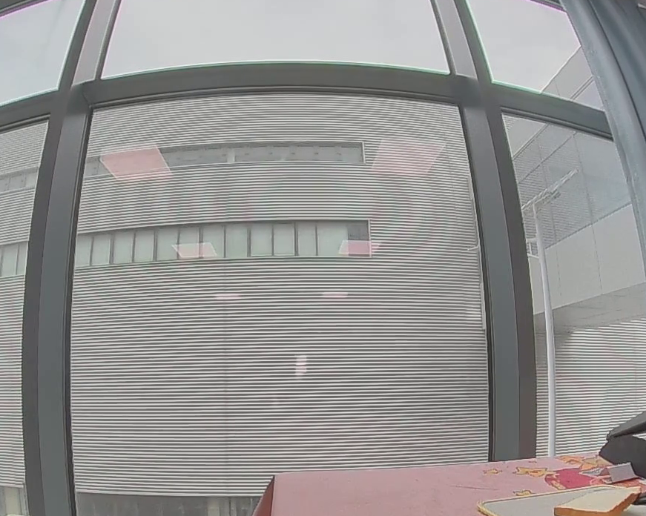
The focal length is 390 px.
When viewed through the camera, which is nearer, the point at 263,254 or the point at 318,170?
the point at 263,254

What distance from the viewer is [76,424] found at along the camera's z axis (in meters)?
1.04

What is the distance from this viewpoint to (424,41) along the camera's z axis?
5.366 feet

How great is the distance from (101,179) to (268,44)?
82.9cm

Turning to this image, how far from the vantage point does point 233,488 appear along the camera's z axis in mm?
1027

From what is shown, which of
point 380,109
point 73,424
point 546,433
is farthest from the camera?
point 380,109

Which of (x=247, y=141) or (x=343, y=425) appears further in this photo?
(x=247, y=141)

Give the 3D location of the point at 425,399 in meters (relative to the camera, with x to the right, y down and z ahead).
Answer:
(0.337, 0.441, 1.177)

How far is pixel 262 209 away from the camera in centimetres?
131.7

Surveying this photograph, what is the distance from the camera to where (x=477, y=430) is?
1165 mm

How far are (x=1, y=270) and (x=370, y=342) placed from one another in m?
1.30

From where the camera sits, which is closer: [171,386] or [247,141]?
[171,386]

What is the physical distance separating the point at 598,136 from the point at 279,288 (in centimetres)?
156.0

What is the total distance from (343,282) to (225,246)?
39.8cm

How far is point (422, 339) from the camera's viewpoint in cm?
123.7

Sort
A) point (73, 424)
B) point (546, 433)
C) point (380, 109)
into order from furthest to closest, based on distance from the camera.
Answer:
point (380, 109) > point (546, 433) > point (73, 424)

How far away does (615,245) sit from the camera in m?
1.41

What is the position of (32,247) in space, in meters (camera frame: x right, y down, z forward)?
(-0.896, -0.084, 1.050)

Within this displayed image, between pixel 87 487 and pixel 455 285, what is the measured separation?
4.640 ft

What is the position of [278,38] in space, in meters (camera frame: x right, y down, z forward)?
(-0.161, -0.901, 1.547)

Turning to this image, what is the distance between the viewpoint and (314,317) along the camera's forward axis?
1221 mm

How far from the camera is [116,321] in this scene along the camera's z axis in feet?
3.80

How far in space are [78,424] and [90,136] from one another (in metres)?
1.06
